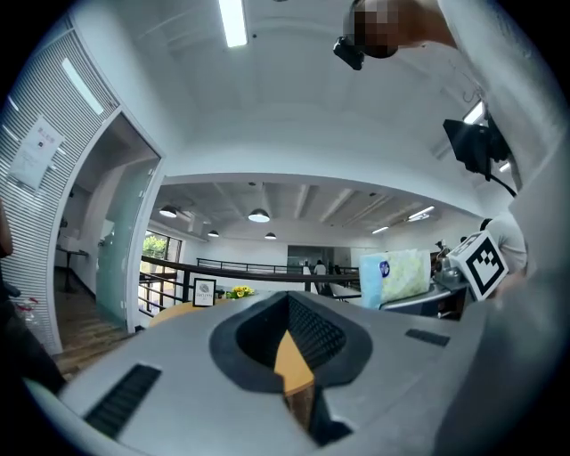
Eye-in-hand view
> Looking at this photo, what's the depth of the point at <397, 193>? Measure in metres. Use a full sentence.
The point at <397, 193> lies at roughly 1.473m from the camera.
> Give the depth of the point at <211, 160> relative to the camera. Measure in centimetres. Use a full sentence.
Looking through the camera, the point at <211, 160> is about 141.0cm away.
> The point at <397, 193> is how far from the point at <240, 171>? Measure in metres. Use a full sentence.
The actual distance between the point at <240, 171> and the point at <397, 193> is close to 2.004m.
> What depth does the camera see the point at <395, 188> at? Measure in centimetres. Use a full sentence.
From the lens, the point at <395, 188> is about 137.7cm away.
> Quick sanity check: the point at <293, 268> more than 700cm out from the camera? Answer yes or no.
No
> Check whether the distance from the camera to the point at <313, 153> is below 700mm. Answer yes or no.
No
